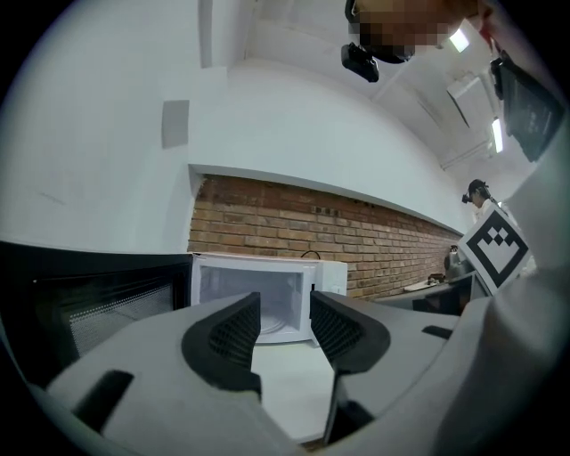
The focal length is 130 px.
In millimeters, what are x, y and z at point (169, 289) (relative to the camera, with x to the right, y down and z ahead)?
(-232, 126, 204)

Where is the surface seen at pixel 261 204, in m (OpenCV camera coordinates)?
(-0.137, -0.123, 0.749)

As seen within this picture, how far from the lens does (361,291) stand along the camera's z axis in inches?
30.93

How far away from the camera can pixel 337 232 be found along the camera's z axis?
82.9cm

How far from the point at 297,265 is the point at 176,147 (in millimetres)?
754

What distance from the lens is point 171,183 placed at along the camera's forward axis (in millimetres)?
456

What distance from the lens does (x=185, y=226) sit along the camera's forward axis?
59.1cm

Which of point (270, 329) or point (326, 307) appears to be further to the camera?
point (270, 329)

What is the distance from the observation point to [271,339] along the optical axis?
304mm

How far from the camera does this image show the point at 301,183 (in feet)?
2.405

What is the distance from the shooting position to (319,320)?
9.1 cm

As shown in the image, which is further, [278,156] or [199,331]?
[278,156]

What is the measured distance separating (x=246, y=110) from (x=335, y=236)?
926 millimetres

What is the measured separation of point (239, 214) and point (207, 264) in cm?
44.0

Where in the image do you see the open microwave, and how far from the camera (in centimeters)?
(329,276), 33.6 centimeters

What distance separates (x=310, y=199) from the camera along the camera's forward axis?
0.832 m

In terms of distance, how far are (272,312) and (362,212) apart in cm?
89.3

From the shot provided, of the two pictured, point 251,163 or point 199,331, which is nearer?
point 199,331
